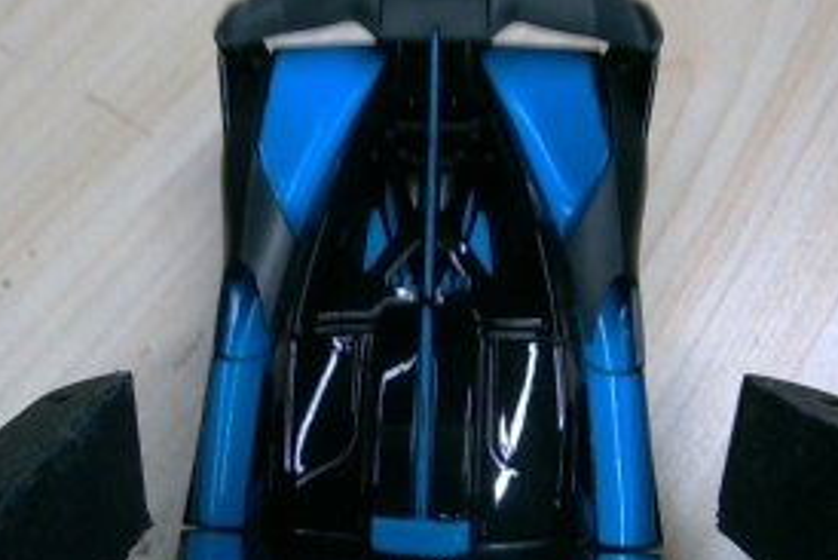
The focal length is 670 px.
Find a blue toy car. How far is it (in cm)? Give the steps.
Pixel: (420, 549)
Endpoints: (215, 358), (640, 358)
Size in the image = 640 - 215 = 425 px
Physical size ≈ 5.3 cm
Depth = focal length × physical size / size in the image = 670 × 5.3 / 425 = 8.4 cm
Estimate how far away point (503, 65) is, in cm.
8.8
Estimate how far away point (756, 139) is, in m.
0.135
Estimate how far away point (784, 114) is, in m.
0.136
